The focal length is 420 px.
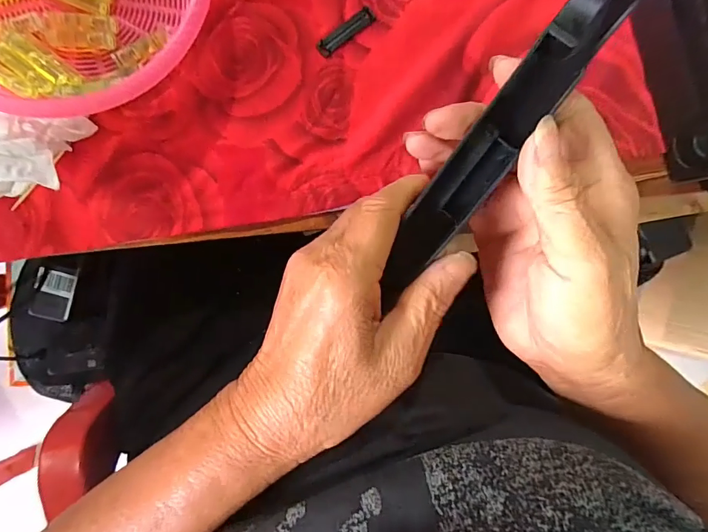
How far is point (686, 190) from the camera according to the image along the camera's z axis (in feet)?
1.20

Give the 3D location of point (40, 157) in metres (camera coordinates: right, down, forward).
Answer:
(-0.170, -0.059, 0.218)

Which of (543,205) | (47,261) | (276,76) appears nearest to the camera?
(543,205)

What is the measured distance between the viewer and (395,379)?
0.19 m

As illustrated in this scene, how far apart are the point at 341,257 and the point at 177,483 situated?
0.410ft

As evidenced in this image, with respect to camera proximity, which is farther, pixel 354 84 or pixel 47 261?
pixel 47 261

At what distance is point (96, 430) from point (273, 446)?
185mm

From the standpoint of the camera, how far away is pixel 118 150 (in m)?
0.26

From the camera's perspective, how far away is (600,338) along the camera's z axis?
181 mm

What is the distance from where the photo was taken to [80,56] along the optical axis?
0.821ft

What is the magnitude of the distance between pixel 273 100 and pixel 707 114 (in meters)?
0.31

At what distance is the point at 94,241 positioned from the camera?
0.845ft

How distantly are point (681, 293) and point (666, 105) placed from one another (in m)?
0.57

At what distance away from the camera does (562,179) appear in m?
0.17

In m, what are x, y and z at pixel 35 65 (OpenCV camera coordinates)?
(-0.187, -0.118, 0.235)

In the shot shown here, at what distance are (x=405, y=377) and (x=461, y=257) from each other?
2.43 inches

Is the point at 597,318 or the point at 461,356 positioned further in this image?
the point at 461,356

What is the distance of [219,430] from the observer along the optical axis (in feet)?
0.63

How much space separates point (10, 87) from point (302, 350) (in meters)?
0.23

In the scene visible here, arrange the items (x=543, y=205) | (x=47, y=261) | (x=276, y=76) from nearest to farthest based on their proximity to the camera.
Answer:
1. (x=543, y=205)
2. (x=276, y=76)
3. (x=47, y=261)

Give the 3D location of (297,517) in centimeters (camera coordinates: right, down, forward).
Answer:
(-2.5, 10.9, 18.4)

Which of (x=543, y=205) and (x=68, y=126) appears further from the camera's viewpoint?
(x=68, y=126)

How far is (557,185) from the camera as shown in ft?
0.57
